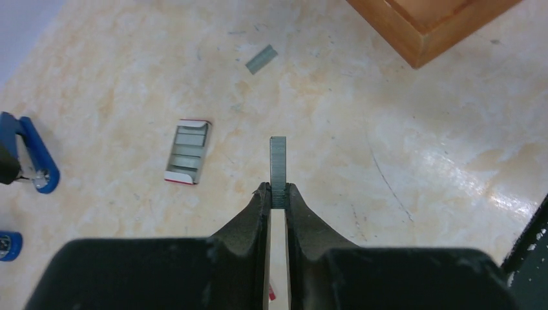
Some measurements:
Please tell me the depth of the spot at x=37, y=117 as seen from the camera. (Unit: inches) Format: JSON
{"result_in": 16.7}

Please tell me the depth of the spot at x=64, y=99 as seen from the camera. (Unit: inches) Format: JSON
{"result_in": 16.3}

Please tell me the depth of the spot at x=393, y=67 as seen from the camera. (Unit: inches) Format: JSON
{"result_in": 10.3}

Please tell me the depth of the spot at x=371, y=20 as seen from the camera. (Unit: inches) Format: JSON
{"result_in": 10.8}

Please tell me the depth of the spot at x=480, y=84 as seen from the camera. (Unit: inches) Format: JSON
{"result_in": 9.2}

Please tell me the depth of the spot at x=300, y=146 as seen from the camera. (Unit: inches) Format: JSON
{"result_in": 10.7}

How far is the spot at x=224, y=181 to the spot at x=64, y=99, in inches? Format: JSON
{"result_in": 12.4}

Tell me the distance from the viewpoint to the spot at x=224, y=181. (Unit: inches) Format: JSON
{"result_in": 11.4}

